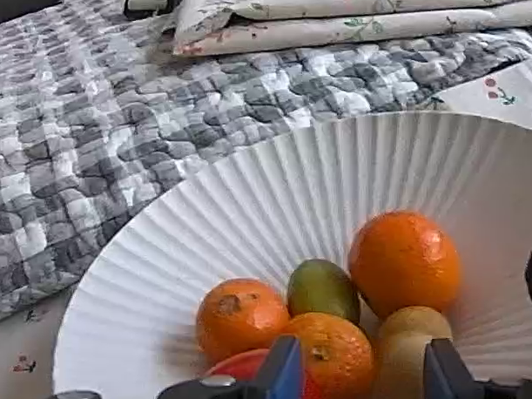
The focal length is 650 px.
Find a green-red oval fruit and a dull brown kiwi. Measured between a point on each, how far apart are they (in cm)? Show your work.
Green-red oval fruit: pixel (322, 290), depth ≈ 23.5 cm
Dull brown kiwi: pixel (400, 373), depth ≈ 19.8 cm
Difference in the image plane ≈ 3.4 cm
Depth difference = 23.5 - 19.8 = 3.7 cm
Total distance = √(difference in the image plane² + depth difference²) = √(3.4² + 3.7²) = 5.0 cm
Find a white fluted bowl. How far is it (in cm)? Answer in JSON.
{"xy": [231, 225], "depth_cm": 28.4}
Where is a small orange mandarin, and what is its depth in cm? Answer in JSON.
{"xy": [331, 355], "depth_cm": 20.0}
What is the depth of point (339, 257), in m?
0.276
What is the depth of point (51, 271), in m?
0.296
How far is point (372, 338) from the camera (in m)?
0.231
